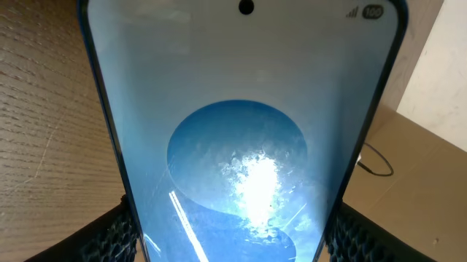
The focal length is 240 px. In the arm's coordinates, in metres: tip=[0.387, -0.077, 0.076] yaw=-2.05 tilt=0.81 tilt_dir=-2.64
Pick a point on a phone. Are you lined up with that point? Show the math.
Phone: at (241, 81)
Going straight down, the gripper lands at: (232, 214)
Offset right in the image ≈ 0.018 m
Offset up in the image ≈ 0.049 m
Image right, in the arm's axes = (cos(yaw), sin(yaw)) = (cos(-2.05), sin(-2.05)) = (-0.461, -0.887)
Image up, in the arm's axes = (-sin(yaw), cos(yaw)) = (0.887, -0.461)
Move = offset right · image right + offset up · image up = 0.018 · (-0.461, -0.887) + 0.049 · (0.887, -0.461) = (0.035, -0.039) m
Target = tip + move = (0.387, -0.077) + (0.035, -0.039) = (0.422, -0.116) m
Distance to move = √(0.035² + (-0.039)²) = 0.052 m
Lined up (within 0.02 m)? 0.052 ≥ 0.02, so no
